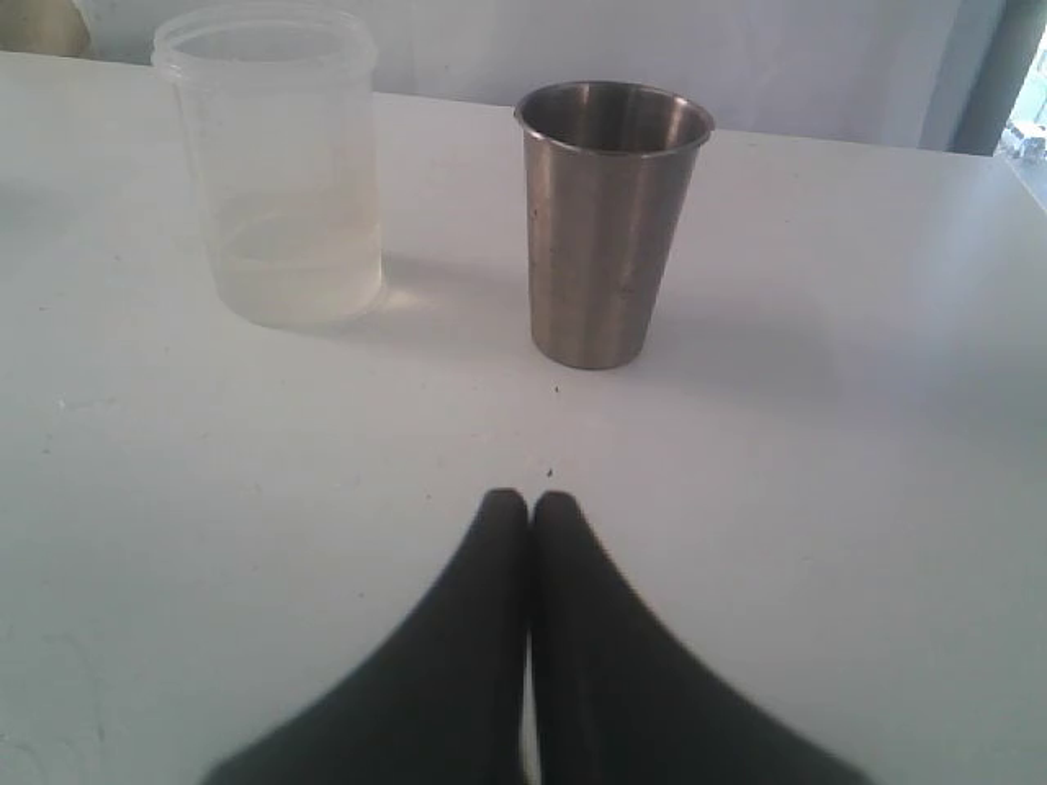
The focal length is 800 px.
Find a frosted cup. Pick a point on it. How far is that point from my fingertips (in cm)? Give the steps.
Where the fingertips would meet: pixel (532, 584), depth ≈ 12.0 cm
Frosted cup: pixel (270, 77), depth ≈ 35.4 cm
Forward = object depth − fingertip depth = 35.4 − 12.0 = 23.4 cm
Right of the fingertips ≈ -11.1 cm
Down from the fingertips ≈ -15.6 cm
Total distance = √(forward² + right² + down²) = √(23.4² + (-11.1)² + (-15.6)²) = 30.2 cm
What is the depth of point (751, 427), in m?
0.385
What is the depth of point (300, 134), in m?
0.373
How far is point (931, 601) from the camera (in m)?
0.307
